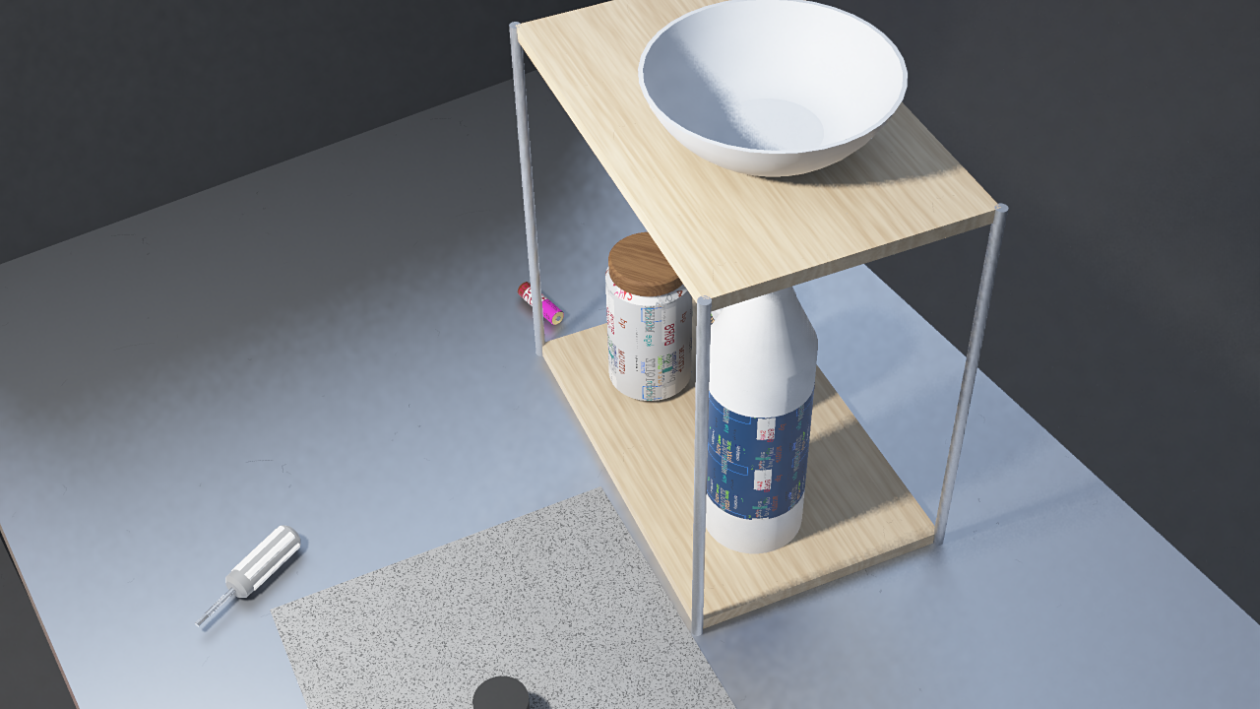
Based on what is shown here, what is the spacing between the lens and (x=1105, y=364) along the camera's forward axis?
8.730 feet

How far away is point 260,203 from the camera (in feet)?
4.97

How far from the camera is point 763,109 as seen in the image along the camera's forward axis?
3.448ft

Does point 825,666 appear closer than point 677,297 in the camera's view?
Yes

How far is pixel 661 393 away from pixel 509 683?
11.79 inches

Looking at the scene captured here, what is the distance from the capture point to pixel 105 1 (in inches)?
53.46

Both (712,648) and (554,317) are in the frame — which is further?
(554,317)

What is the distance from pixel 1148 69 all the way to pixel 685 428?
7.567 feet

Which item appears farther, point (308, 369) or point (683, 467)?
point (308, 369)

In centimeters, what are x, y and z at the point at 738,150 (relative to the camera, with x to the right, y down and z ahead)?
(6.4, -12.1, 94.5)

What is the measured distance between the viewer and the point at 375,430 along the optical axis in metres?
1.30

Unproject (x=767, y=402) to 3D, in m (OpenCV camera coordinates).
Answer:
(0.093, 0.032, 1.078)

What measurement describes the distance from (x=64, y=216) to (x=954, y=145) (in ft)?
6.59

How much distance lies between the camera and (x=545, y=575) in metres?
1.20

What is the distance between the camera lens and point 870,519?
1.22 m

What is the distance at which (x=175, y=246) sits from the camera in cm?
147.2

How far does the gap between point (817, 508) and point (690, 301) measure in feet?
0.62
